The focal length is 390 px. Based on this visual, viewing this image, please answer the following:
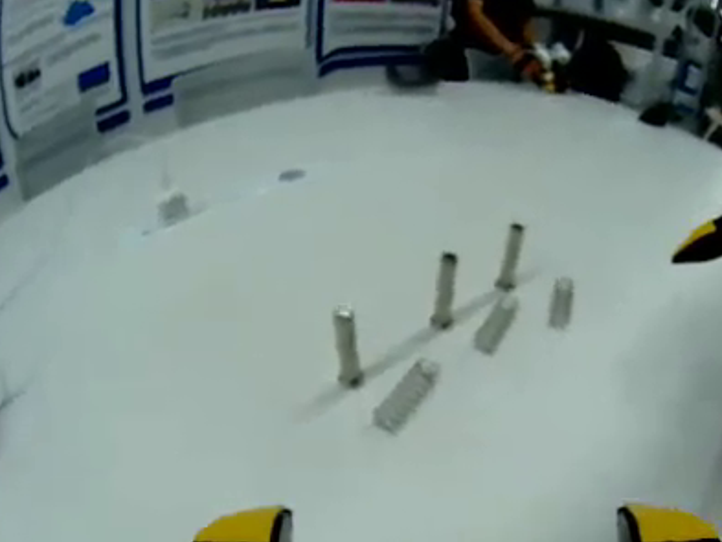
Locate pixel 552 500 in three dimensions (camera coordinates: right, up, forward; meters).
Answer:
(0.096, -0.120, 0.160)

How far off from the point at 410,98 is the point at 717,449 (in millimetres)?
1018

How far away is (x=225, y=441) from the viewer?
8.23 inches

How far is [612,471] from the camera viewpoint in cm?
16.6

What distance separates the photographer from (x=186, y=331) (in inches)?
11.41

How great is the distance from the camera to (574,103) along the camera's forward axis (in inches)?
45.60

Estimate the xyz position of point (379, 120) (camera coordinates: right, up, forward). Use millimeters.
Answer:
(25, 311, 766)

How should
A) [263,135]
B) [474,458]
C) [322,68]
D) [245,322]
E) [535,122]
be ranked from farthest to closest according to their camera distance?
[322,68]
[535,122]
[263,135]
[245,322]
[474,458]

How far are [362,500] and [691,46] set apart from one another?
359.9 cm

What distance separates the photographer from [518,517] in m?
0.16

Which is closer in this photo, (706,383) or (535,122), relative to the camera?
(706,383)

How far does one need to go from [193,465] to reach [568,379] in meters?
0.25

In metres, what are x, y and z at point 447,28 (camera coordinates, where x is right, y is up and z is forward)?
(0.502, 1.777, 2.389)

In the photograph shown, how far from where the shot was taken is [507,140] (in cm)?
66.8

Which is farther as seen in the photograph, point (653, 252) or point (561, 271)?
point (653, 252)

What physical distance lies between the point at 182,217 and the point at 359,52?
2.20 meters

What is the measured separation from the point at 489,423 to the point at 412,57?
2715 mm

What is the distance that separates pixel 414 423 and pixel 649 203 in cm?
51.7

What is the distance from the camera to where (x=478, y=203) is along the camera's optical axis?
17.35 inches

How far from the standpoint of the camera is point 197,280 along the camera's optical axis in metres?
0.34

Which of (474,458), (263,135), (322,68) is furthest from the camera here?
(322,68)

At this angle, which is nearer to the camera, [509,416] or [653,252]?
[509,416]

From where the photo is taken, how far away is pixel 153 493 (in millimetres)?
181
